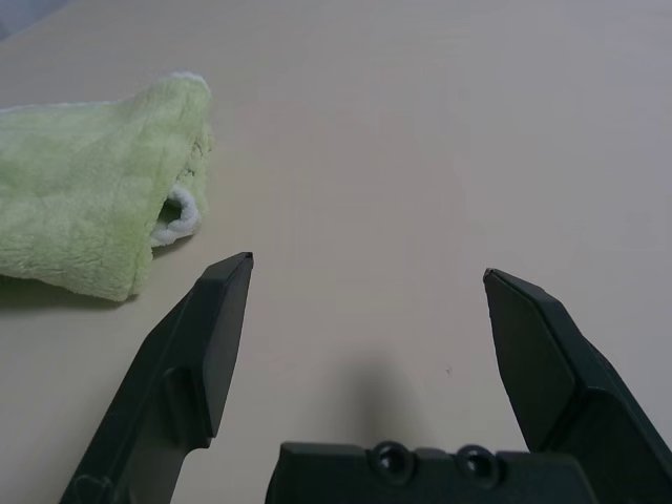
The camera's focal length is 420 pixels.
Which one is closer up, the spot at (600, 473) or the spot at (27, 374)? Answer: The spot at (600, 473) is closest.
How far off is the spot at (419, 305) from the spot at (600, 473)? Answer: About 102mm, straight-line.
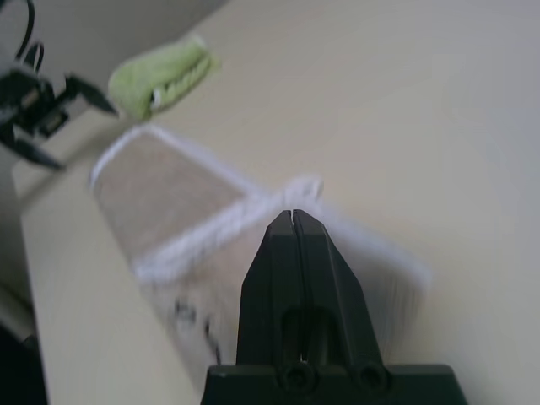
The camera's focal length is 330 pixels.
Which one is closer up, the spot at (286, 247) or the spot at (93, 150)? Answer: The spot at (286, 247) is closest.
How far off is the spot at (109, 142) from the spot at (286, 247)? Answer: About 476mm, straight-line.
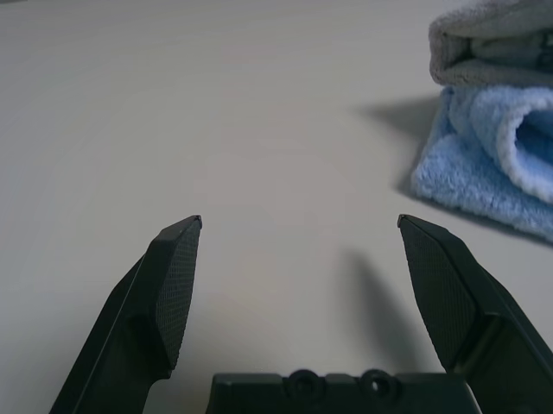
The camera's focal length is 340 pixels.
Which one is closer up, the spot at (303, 347) or the spot at (407, 209)? Answer: The spot at (303, 347) is closest.
How far off is the spot at (484, 223) from the spot at (243, 392)? Answer: About 169mm, straight-line.
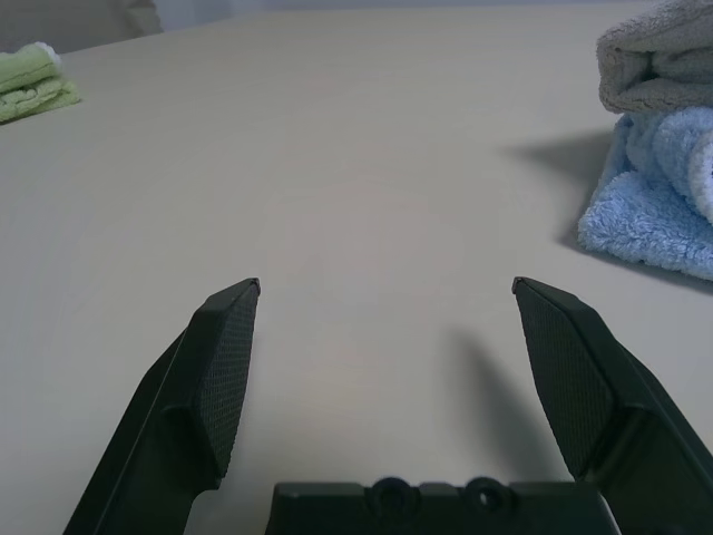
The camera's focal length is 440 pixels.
Which one is closer up, the spot at (203, 459) or the spot at (124, 496)? Answer: The spot at (124, 496) is closest.
How far off is the spot at (203, 459) from the spot at (577, 331)? Answer: About 83mm, straight-line.
